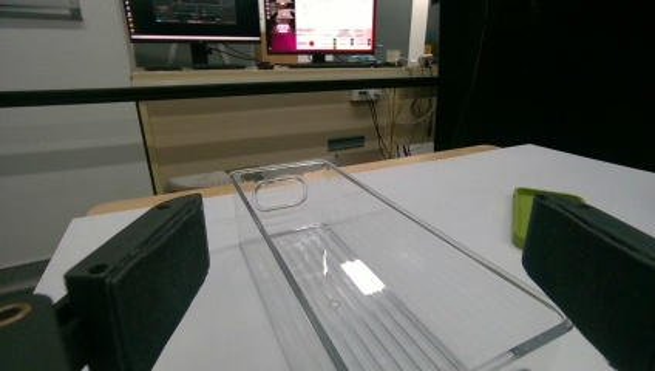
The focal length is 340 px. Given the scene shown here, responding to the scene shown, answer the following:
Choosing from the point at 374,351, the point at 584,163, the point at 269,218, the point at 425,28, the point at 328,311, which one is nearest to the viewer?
the point at 374,351

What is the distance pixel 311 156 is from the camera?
169.2cm

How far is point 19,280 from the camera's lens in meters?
1.26

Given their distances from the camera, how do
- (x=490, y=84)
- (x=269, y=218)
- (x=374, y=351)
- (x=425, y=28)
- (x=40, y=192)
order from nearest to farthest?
(x=374, y=351) < (x=269, y=218) < (x=40, y=192) < (x=490, y=84) < (x=425, y=28)

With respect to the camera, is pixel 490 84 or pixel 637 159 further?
pixel 490 84

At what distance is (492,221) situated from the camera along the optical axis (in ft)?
1.24

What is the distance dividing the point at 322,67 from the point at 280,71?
1.243ft

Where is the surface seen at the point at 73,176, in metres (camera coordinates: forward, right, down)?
(1.229, -0.944, -0.030)

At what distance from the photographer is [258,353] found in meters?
0.21

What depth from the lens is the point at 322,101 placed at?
5.250 ft

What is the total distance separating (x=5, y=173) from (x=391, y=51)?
196.0 cm

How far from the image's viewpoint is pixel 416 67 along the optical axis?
178.5 centimetres

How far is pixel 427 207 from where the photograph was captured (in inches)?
16.36

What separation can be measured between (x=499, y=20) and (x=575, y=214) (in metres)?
1.68

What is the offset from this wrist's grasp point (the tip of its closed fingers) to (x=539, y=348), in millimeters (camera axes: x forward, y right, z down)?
(19, 75, 58)

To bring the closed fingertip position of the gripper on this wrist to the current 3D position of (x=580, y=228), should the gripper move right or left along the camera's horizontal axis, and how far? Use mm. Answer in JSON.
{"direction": "right", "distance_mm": 47}

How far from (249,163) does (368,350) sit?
1.42 meters

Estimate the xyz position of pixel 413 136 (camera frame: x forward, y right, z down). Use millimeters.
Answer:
(1906, 482, -276)

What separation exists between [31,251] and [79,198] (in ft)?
0.86

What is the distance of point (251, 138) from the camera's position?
5.001 feet

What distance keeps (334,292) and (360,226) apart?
0.06m

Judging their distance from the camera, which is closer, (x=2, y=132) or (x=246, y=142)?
(x=2, y=132)

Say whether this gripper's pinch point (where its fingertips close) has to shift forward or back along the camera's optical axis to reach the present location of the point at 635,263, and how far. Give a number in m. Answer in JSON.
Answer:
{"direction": "back", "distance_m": 0.052}

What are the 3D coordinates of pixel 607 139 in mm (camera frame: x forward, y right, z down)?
(1145, 963, -156)

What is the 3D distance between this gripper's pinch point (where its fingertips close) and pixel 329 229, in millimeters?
248

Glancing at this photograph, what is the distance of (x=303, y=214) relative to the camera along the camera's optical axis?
358mm
